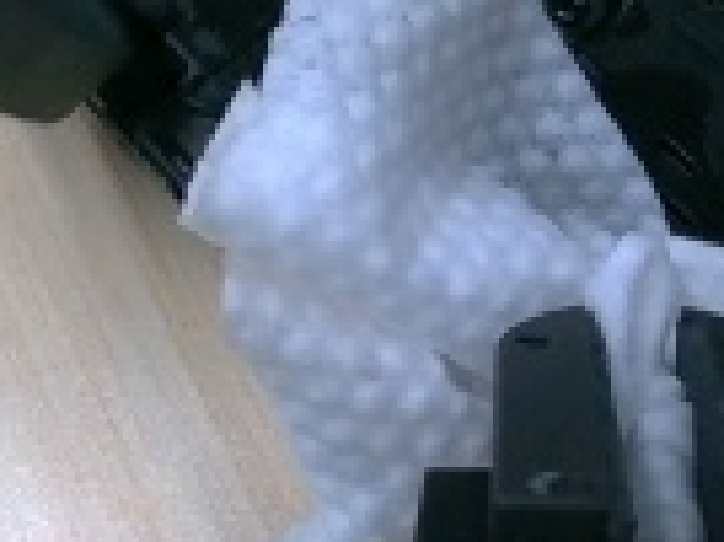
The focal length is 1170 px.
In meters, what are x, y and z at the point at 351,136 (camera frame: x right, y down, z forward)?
(0.000, -0.011, 0.095)

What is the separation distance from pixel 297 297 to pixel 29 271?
0.258 feet

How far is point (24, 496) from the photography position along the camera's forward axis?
0.489ft

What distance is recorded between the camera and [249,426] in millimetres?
149

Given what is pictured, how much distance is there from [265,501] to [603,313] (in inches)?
2.49

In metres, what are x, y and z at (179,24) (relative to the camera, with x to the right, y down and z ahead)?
(-0.020, -0.028, 0.138)

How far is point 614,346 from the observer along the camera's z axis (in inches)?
3.64

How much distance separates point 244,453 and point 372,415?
2.05 inches

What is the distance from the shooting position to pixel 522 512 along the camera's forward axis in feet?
0.230

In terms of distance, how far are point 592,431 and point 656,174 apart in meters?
0.038

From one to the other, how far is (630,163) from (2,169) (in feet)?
0.342

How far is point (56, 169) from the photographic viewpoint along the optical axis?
0.576 feet

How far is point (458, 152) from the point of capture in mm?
102

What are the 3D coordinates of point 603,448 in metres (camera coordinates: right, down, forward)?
(0.016, 0.012, 0.076)

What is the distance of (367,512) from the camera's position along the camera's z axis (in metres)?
0.100

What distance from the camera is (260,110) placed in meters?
0.097

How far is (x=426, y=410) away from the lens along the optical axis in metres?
0.098
